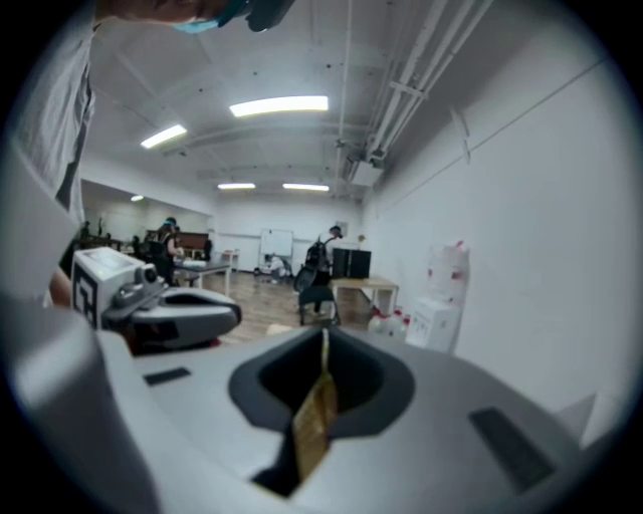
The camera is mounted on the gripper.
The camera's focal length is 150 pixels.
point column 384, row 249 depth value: 3.0m
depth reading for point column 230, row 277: 4.5m
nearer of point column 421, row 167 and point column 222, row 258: Point column 421, row 167
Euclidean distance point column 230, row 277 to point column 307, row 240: 3.0m
